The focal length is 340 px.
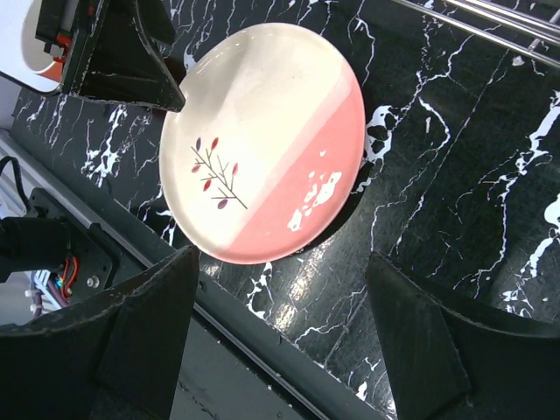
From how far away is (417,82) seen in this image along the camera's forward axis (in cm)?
24.9

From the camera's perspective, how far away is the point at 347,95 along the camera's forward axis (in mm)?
264

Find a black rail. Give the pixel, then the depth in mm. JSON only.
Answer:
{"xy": [262, 350], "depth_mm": 301}

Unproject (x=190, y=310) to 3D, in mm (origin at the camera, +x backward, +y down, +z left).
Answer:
(-137, 39, 37)

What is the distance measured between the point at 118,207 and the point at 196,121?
14.9 cm

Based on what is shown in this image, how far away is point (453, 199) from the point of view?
0.764 ft

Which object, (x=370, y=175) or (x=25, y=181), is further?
(x=25, y=181)

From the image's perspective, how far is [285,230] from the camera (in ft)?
0.924

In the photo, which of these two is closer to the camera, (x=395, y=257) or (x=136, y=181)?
(x=395, y=257)

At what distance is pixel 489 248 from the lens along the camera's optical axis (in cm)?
22.1

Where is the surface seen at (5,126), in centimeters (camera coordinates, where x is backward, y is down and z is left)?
(-56.1, -14.5, 46.0)

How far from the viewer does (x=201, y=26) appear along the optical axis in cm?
35.2

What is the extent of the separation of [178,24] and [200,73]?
8.6 cm

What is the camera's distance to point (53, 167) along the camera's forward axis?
1.540 feet

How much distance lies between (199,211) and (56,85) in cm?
25.5

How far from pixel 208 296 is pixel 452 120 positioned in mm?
260

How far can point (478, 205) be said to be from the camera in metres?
0.226

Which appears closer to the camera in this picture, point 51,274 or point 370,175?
point 370,175
